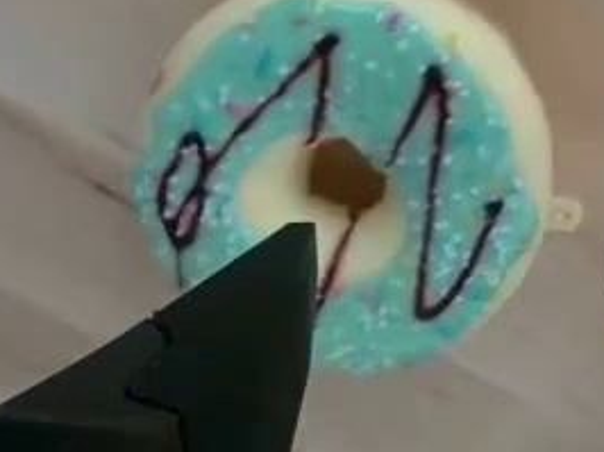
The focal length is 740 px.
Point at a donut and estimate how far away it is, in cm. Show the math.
Position in the image: (341, 80)
Edge pixels: (167, 59), (530, 262)
Apparent size = sqrt((530 - 167)**2 + (262 - 59)**2) = 416 px
Actual size ~ 7.6 cm
Depth = focal length * actual size / apparent size = 740 * 7.6 / 416 = 13.5 cm
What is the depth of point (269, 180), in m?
0.136
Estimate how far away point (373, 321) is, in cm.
14.1
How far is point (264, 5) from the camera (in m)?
0.127
